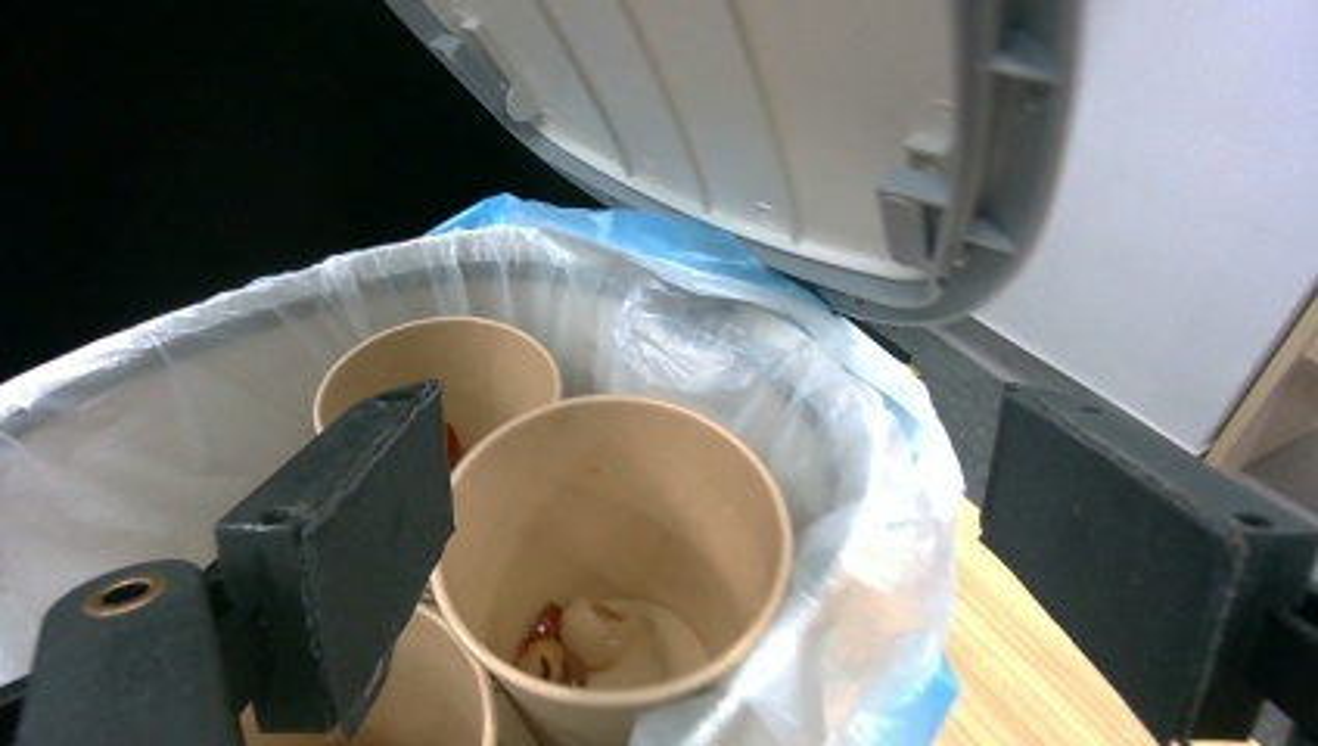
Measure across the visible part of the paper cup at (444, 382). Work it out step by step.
True size ≈ 7.2 cm
Edges: (324, 382), (561, 382)
Size in the image = 561 - 324 = 237 px
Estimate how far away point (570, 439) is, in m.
0.169
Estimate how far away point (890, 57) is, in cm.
11.1
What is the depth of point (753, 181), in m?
0.173
